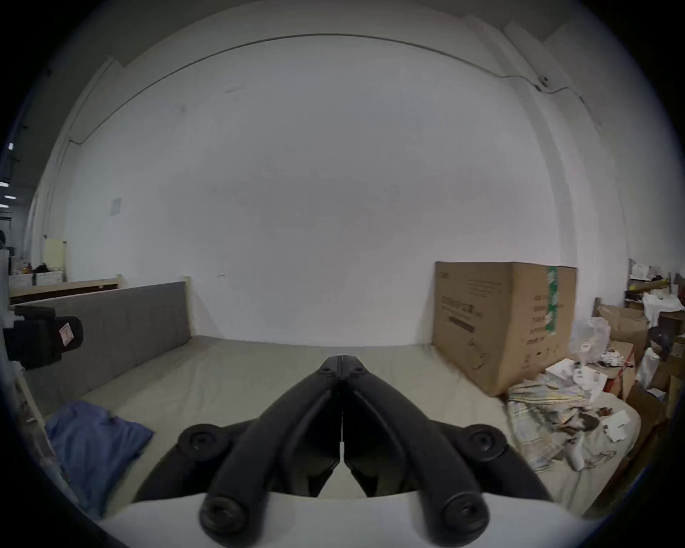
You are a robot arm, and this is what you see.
### Tell me the distance between the camera and the surface at [453, 244]. Measure in centimetres.
Approximately 107.9 cm.

### Can you tell how far the surface at [193, 382] is from the camera (centimetres)?
Approximately 57.2 cm.

### Could you check which is nearer to the camera, the surface at [171, 302] or the surface at [452, 379]?
The surface at [452, 379].

